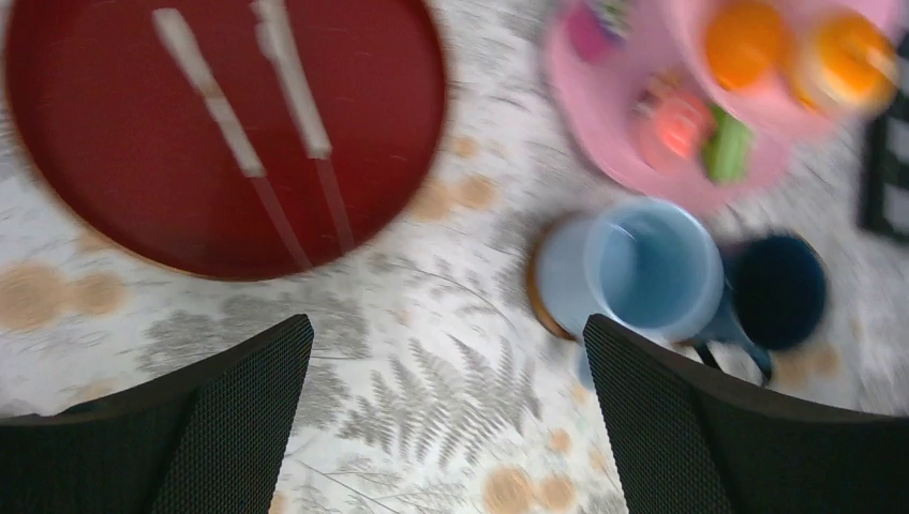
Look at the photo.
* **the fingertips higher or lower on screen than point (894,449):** higher
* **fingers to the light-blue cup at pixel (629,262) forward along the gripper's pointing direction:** 16 cm
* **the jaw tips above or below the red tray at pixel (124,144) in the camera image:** below
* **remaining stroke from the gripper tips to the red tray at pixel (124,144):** 19 cm
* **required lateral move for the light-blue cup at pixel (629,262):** right
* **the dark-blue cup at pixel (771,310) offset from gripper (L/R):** right 25 cm
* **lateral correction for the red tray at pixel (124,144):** left
